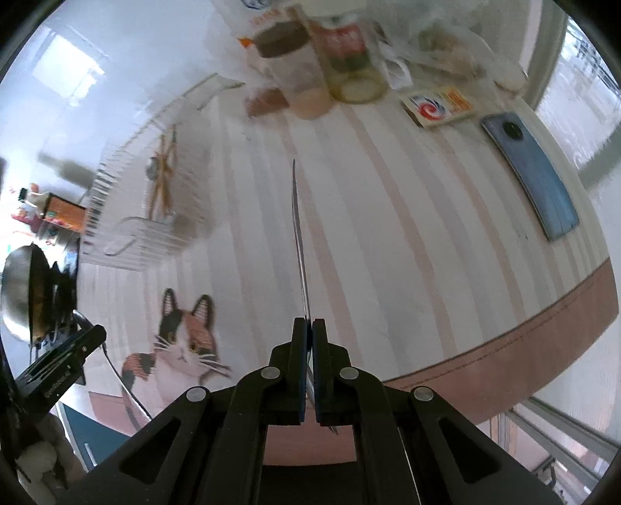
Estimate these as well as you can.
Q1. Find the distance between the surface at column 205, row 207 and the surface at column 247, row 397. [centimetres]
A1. 27.0

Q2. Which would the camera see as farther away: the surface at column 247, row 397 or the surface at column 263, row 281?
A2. surface at column 263, row 281

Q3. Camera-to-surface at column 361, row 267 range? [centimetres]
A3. 20.7

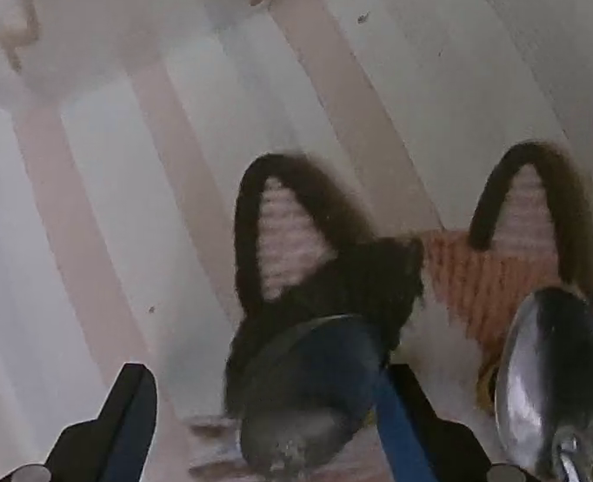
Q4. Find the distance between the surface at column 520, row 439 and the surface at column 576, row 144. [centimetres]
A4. 9.0

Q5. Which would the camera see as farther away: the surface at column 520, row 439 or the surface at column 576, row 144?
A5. surface at column 576, row 144

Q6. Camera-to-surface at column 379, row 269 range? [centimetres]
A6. 14.5

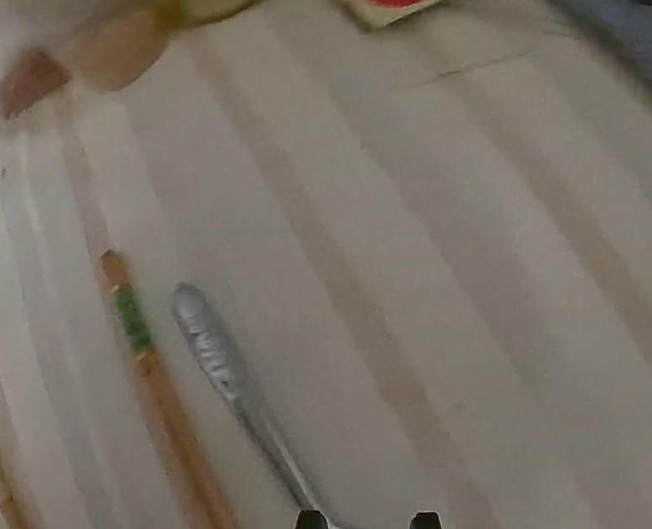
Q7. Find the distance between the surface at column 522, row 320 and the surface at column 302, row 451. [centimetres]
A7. 8.2

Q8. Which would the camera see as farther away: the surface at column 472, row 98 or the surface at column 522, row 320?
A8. surface at column 472, row 98

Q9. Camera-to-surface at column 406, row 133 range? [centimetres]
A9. 19.1

